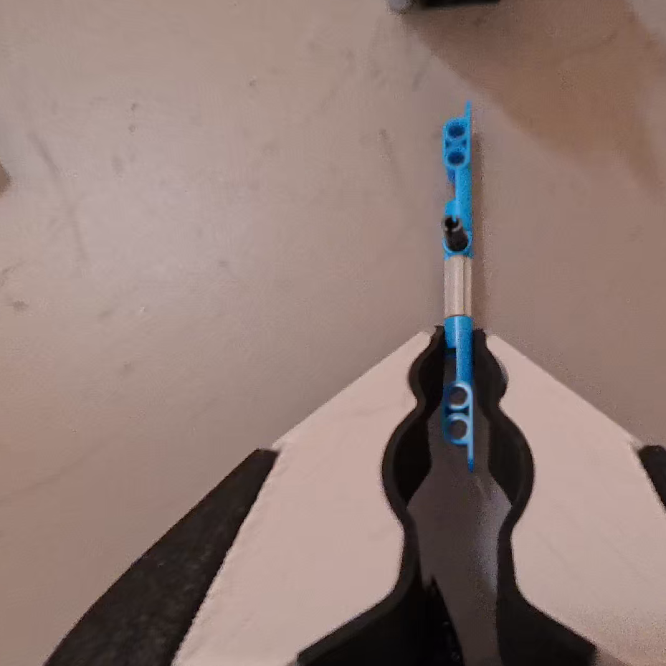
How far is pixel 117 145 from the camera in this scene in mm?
177

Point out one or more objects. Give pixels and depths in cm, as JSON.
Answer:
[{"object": "table", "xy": [153, 224], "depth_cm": 17.1}, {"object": "thin blue-and-grey rod assembly", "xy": [457, 254], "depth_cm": 15.3}]

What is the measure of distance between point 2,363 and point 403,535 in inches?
4.95

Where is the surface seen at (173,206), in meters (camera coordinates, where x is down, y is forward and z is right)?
(-0.032, 0.172, -0.038)

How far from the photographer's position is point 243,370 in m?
0.160

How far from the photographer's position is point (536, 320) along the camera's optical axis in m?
0.155

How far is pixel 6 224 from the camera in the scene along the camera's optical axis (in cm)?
17.4

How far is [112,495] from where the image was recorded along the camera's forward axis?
0.156 meters

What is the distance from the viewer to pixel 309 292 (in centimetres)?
16.3

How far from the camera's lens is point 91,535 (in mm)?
154

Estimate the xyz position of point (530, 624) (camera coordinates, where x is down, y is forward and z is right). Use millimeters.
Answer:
(36, 63, 24)

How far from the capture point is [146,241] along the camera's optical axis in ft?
0.558
